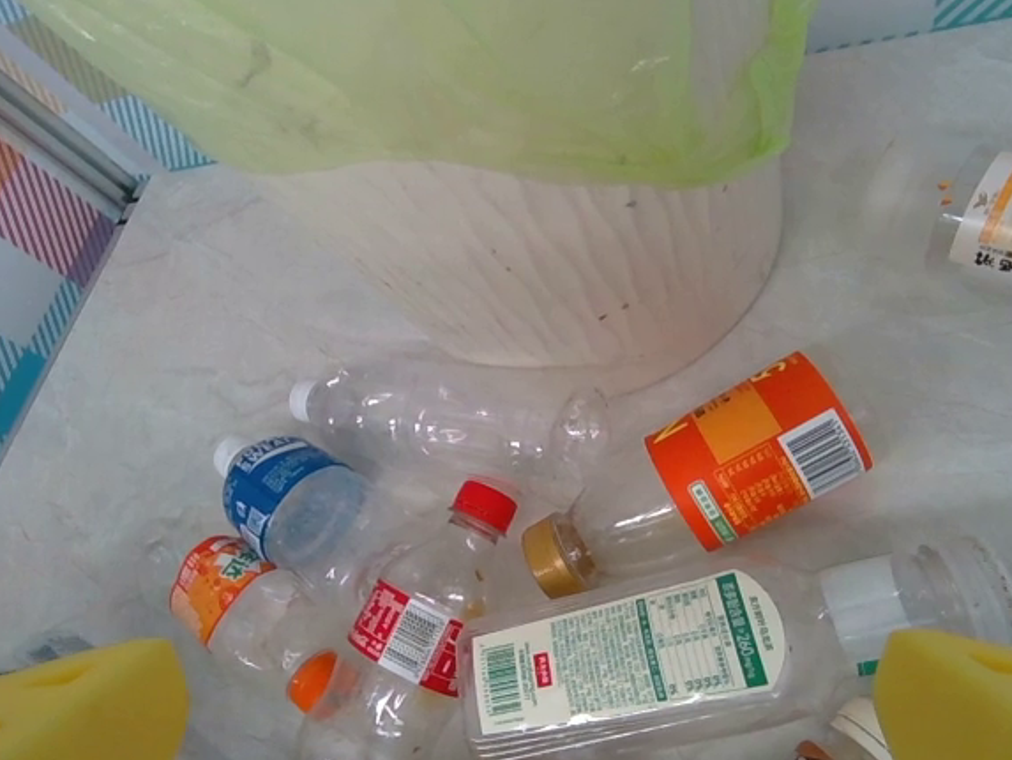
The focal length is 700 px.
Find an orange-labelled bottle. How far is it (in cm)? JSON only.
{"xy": [746, 451], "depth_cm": 27.6}
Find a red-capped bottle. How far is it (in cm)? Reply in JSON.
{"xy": [410, 628], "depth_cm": 30.5}
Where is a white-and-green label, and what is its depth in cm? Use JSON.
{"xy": [666, 663], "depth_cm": 24.9}
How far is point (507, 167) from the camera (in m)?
0.211
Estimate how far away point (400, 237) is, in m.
0.240
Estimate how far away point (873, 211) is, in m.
0.317
